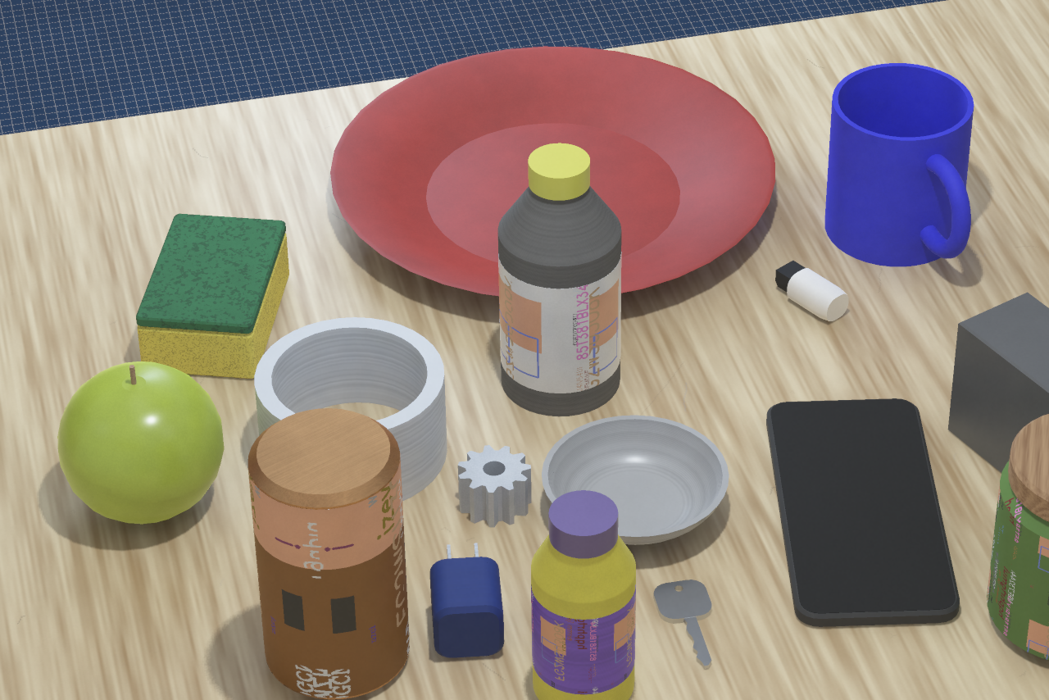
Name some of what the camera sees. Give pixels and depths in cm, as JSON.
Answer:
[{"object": "phone", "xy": [860, 514], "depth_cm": 142.4}, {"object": "plug", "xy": [466, 606], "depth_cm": 134.2}]

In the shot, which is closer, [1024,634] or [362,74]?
[1024,634]

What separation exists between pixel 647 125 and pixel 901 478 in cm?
32.9

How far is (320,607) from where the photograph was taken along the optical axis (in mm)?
1301

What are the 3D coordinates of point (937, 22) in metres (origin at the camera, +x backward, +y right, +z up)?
(-1.786, 0.247, 0.196)

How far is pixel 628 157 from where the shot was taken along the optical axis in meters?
1.670

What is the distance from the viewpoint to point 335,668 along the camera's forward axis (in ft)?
4.344

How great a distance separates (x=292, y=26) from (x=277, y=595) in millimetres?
1839

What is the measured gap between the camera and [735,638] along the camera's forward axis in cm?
137.0

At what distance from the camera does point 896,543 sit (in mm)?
1407

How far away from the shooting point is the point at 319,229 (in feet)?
5.338

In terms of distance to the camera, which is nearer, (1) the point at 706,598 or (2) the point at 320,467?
(2) the point at 320,467

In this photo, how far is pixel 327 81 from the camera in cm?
300.5

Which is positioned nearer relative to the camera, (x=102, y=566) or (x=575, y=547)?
(x=575, y=547)

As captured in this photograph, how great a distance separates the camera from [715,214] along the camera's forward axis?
5.289 feet

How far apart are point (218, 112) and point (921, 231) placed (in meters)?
0.418

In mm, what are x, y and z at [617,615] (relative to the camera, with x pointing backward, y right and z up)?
(-1298, 41, -116)

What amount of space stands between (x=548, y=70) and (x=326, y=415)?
463 mm
